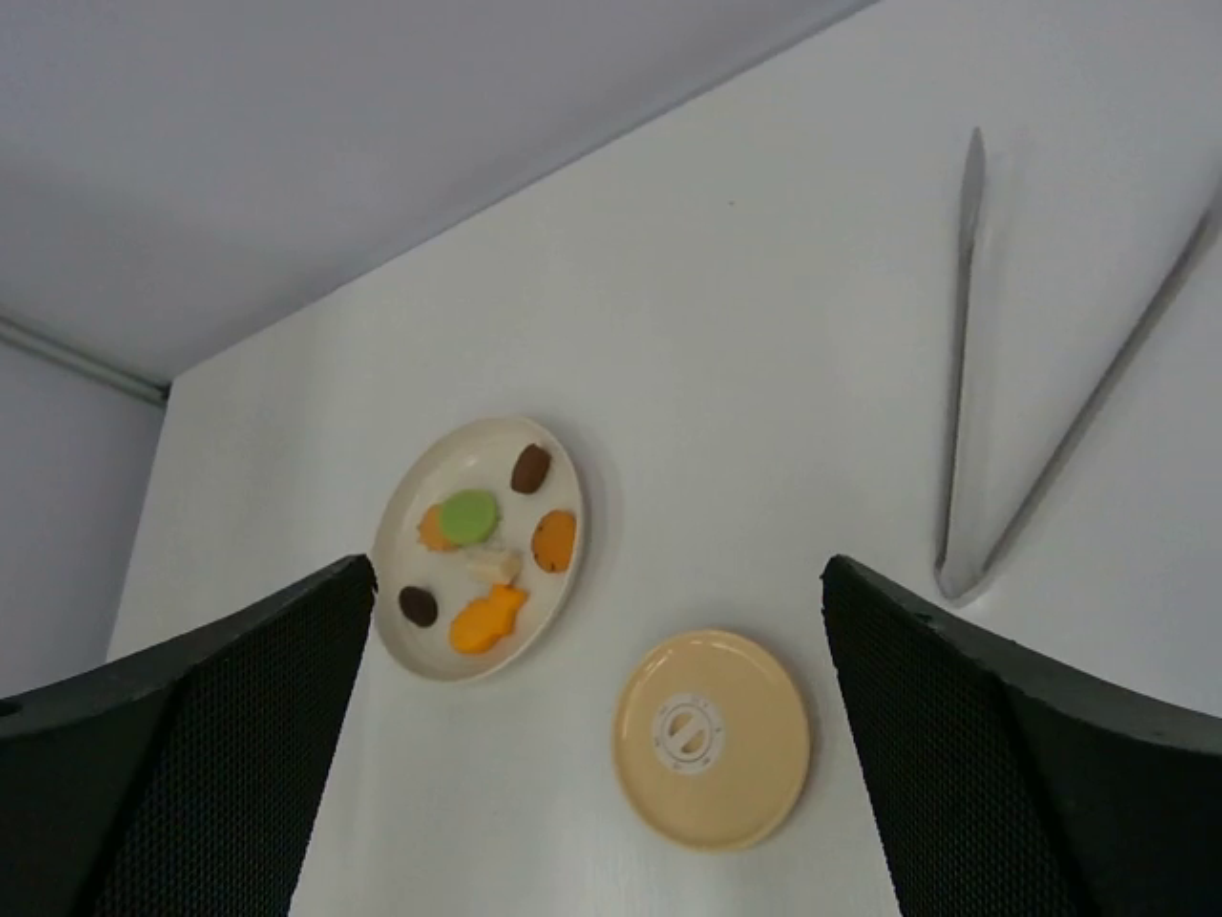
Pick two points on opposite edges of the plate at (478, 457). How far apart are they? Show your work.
Actual size ~ 19.1 cm
Opposite edges: (475, 422), (483, 676)
Size in pixels = sqrt((483 - 475)**2 + (676 - 422)**2) = 254 px
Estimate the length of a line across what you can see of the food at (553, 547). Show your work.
Actual size ~ 4.2 cm
Opposite edges: (553, 511), (553, 572)
Size in pixels = 572 - 511 = 61 px
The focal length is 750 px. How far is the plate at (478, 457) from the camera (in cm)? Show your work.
Distance from the camera = focal length * actual size / size in pixels = 750 * 19.1 / 254 = 56.4 cm
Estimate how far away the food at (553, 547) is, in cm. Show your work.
Distance from the camera = focal length * actual size / size in pixels = 750 * 4.2 / 61 = 51.6 cm
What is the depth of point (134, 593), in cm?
81.0
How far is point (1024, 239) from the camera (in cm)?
42.1
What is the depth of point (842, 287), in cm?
47.3
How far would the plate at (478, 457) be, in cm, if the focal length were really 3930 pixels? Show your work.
Distance from the camera = focal length * actual size / size in pixels = 3930 * 19.1 / 254 = 295.5 cm
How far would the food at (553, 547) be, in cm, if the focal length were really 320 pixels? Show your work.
Distance from the camera = focal length * actual size / size in pixels = 320 * 4.2 / 61 = 22.0 cm
